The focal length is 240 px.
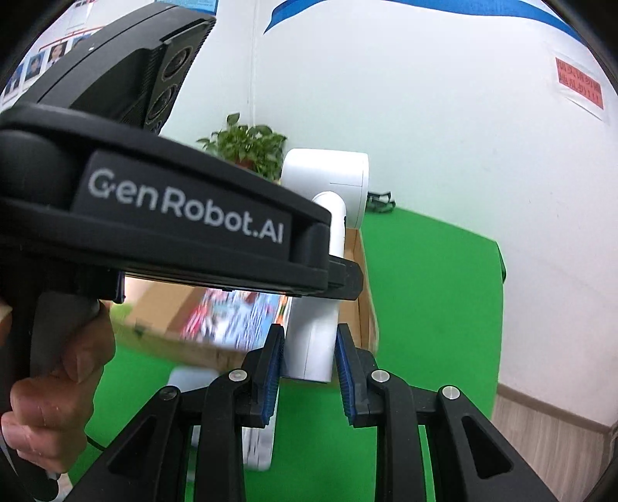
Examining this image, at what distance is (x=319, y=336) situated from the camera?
10.1cm

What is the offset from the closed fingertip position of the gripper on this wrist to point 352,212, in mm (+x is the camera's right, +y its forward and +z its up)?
(26, 24, 73)

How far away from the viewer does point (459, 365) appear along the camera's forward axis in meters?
0.239

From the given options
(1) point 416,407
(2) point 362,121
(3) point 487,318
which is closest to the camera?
(1) point 416,407

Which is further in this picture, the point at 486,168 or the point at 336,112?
the point at 336,112

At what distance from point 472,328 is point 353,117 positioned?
94.9 cm

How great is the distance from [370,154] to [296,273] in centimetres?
101.6

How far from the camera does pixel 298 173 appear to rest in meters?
0.142

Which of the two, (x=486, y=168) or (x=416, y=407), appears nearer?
(x=416, y=407)

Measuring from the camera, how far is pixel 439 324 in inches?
11.94

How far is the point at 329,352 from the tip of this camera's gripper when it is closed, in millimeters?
29

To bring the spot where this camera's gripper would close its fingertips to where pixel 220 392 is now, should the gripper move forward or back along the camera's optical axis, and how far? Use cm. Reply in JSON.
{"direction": "back", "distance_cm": 6.2}

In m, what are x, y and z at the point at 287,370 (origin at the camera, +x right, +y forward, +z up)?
(-0.010, 0.098, -0.045)

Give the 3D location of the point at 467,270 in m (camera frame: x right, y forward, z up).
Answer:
(0.329, 0.427, -0.005)

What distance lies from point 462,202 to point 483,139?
267mm

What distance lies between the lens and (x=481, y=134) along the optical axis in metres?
0.584

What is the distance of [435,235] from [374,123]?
1.911 ft

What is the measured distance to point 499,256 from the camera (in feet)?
1.594

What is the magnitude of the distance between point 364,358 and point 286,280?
5.7 cm

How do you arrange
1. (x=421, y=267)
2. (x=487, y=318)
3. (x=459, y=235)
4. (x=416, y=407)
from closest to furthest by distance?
(x=416, y=407) → (x=487, y=318) → (x=421, y=267) → (x=459, y=235)

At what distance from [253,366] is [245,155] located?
124.1 centimetres

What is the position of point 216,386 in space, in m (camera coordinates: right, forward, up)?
(-0.032, 0.069, -0.040)

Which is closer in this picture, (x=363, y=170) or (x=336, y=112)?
(x=363, y=170)

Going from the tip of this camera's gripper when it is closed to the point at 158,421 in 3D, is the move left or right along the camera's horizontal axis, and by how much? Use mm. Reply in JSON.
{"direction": "left", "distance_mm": 49}

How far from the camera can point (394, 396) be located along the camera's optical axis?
0.067 metres

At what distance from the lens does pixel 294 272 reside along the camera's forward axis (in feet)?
0.197

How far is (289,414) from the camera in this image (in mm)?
199
